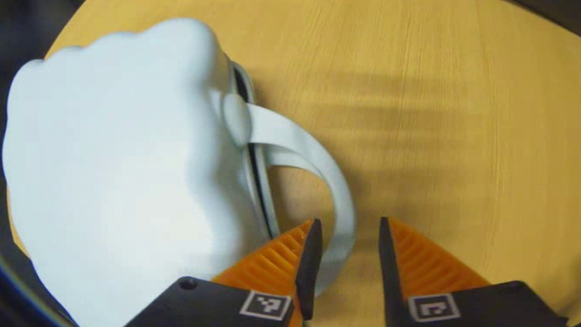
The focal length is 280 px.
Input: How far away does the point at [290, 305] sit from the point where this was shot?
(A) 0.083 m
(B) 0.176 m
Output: (A)
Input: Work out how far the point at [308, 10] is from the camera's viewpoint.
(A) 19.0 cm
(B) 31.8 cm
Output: (B)
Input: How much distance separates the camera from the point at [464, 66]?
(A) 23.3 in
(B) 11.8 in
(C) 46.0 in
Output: (B)
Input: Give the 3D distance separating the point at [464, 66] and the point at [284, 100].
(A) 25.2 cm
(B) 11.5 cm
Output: (A)
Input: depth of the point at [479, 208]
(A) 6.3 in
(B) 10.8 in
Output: (B)
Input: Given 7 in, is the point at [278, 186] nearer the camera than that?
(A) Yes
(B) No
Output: (B)
